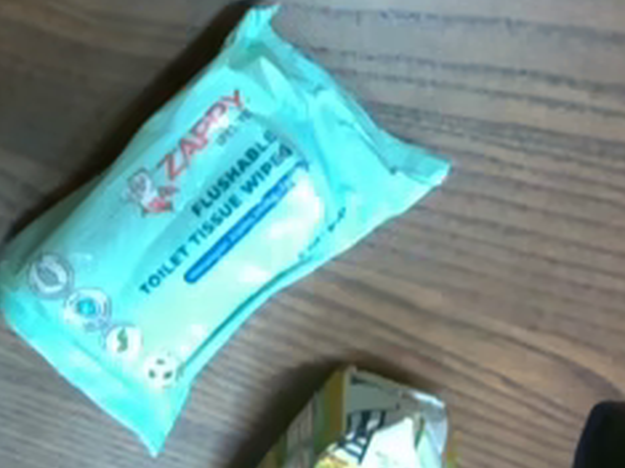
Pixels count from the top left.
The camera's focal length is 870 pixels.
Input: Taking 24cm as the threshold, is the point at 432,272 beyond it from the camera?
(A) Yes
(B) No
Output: (A) Yes
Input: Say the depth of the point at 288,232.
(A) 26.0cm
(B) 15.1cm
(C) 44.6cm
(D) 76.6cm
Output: (A) 26.0cm
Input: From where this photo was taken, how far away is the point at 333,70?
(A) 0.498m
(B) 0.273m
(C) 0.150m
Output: (B) 0.273m
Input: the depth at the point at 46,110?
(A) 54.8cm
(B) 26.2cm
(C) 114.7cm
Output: (B) 26.2cm
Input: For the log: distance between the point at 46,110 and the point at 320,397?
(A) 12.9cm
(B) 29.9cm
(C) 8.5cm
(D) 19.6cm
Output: (A) 12.9cm
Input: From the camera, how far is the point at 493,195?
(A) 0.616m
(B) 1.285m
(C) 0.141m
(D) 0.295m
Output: (D) 0.295m
